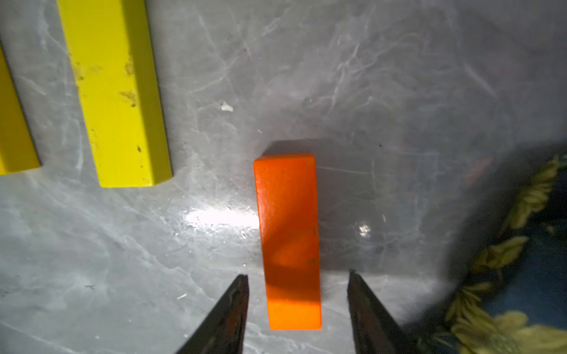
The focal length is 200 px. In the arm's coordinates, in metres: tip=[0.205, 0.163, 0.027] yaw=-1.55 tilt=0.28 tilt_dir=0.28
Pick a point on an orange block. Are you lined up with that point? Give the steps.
Orange block: at (288, 233)
Where the gripper would land: (290, 286)
Offset right in the picture ~ 0.000 m
Offset up in the picture ~ 0.026 m
Picture right, in the arm's axes = (cos(yaw), sin(yaw)) = (cos(-1.55), sin(-1.55)) = (0.021, -1.000)
Picture up, in the arm's axes = (-sin(yaw), cos(yaw)) = (1.000, 0.021)
Move = offset right * picture right + offset up * picture up = 0.000 * (0.021, -1.000) + 0.026 * (1.000, 0.021) = (0.026, 0.001) m
New position = tip + move = (0.205, 0.163) + (0.026, 0.001) = (0.231, 0.164) m
Length of the move = sqrt(0.026**2 + 0.001**2) = 0.026 m
Lined up (within 0.02 m)? 0.026 >= 0.02, so no
